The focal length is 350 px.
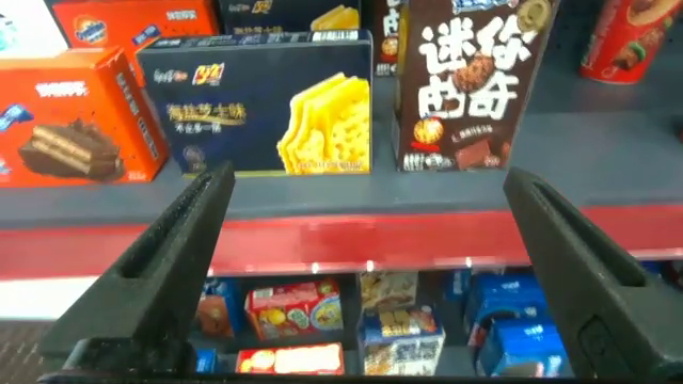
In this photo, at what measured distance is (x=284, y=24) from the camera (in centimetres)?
41.3

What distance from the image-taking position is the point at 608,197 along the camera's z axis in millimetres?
265

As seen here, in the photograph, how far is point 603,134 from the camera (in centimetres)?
33.3

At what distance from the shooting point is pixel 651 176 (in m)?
0.282

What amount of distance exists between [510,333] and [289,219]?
39.9cm

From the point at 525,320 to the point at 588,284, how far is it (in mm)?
497

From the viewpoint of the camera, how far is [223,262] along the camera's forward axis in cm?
27.6

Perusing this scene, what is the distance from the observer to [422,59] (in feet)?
0.760

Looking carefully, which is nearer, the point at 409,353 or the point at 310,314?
the point at 409,353

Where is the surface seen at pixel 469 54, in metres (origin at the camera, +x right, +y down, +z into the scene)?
(0.084, -0.094, 0.231)

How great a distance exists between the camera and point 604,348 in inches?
2.97

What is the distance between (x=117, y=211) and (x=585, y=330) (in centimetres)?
30.8

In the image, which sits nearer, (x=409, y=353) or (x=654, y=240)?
(x=654, y=240)

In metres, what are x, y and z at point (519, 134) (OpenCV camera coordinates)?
(0.171, -0.061, 0.336)

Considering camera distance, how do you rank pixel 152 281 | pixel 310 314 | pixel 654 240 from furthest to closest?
pixel 310 314 > pixel 654 240 > pixel 152 281

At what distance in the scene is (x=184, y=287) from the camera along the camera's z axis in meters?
0.085

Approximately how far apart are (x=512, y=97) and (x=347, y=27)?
0.790 feet

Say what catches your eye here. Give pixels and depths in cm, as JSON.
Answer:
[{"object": "navy box", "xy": [267, 107], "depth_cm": 25.6}]
